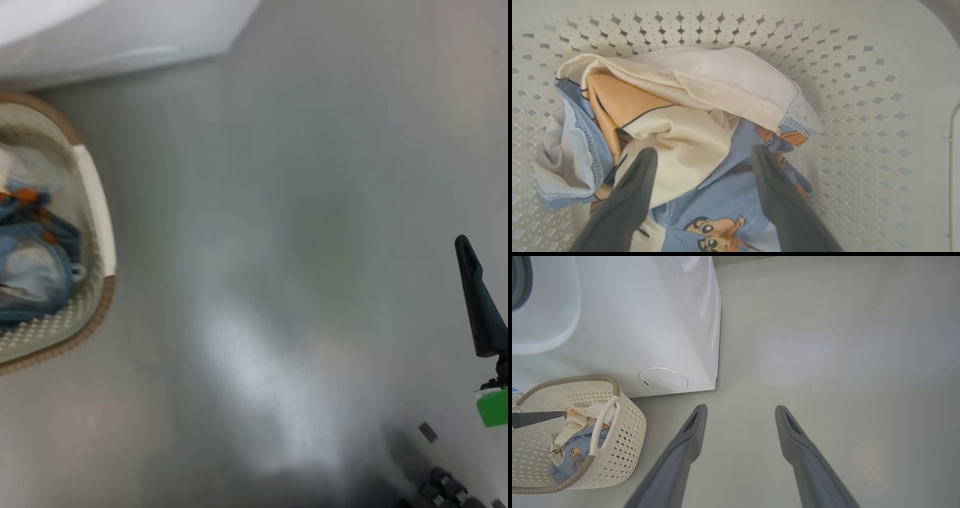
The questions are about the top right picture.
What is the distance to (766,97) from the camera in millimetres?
153

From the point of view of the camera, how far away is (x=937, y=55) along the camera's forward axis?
0.111 m

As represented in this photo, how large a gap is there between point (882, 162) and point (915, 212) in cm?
3.0

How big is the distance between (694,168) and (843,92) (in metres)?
0.105

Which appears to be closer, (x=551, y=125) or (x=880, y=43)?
(x=880, y=43)

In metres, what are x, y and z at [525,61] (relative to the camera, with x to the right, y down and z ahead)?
(-0.111, -0.034, 0.113)

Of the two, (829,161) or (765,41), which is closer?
(765,41)

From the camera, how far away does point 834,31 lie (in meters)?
0.123

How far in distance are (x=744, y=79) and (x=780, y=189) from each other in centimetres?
8.1

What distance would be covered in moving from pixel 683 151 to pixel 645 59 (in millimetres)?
61

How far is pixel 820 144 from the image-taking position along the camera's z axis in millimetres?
200

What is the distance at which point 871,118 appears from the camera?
0.500 ft

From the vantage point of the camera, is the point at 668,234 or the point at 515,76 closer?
the point at 515,76

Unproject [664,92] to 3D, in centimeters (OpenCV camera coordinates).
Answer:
(-4.4, -2.0, 14.5)

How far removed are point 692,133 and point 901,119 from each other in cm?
11.6

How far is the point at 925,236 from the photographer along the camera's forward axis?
13.6cm

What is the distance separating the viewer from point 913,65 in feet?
0.391

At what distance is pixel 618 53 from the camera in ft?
0.438

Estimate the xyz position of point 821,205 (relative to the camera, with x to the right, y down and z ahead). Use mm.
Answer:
(70, 66, 210)

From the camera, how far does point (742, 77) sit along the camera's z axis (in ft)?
0.484
